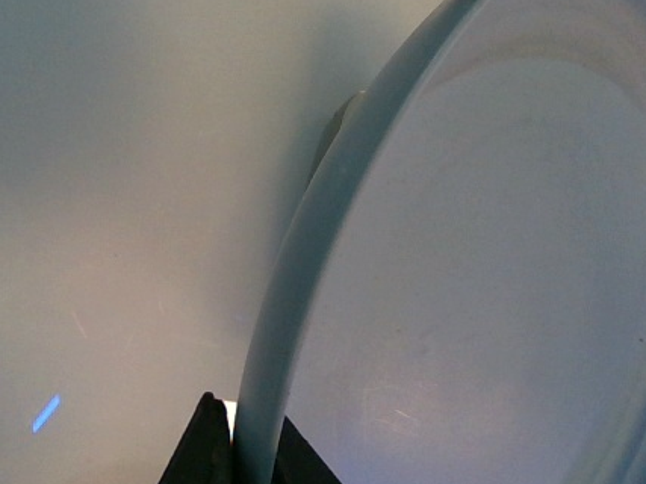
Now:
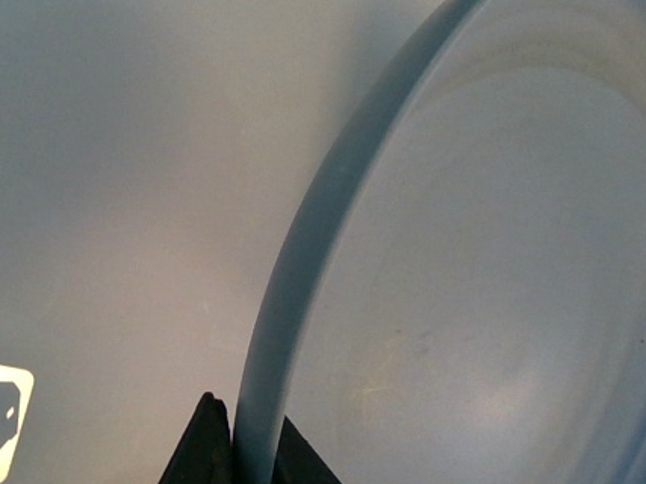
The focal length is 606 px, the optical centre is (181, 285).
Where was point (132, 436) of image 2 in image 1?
[93, 436]
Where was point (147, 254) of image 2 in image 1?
[110, 251]
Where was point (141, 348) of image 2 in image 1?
[103, 347]
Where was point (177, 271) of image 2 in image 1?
[141, 268]
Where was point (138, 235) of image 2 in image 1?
[101, 231]
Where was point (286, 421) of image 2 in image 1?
on the gripper
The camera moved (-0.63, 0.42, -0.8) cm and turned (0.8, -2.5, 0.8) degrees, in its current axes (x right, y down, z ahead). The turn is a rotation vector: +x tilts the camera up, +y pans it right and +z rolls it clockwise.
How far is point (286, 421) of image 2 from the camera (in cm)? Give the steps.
In image 1: it moves with the camera, so can't triangulate
Depth by eye ~ 8.8 cm
